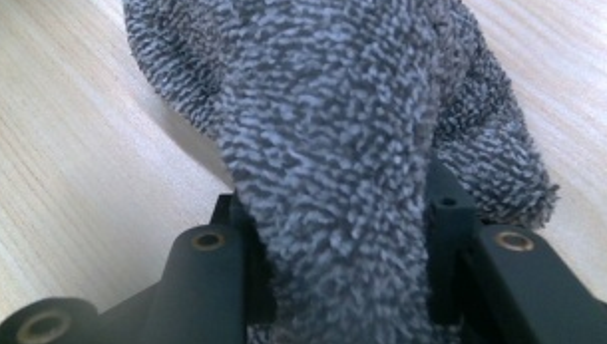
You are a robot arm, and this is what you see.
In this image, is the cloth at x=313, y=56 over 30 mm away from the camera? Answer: Yes.
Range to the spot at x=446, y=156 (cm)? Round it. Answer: 10 cm or so.
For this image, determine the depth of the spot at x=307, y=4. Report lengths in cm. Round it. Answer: About 7 cm.
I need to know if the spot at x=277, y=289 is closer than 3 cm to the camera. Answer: No.
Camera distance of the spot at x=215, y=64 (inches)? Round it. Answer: Depth: 3 in.
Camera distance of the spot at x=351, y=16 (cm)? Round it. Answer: Roughly 7 cm from the viewpoint.
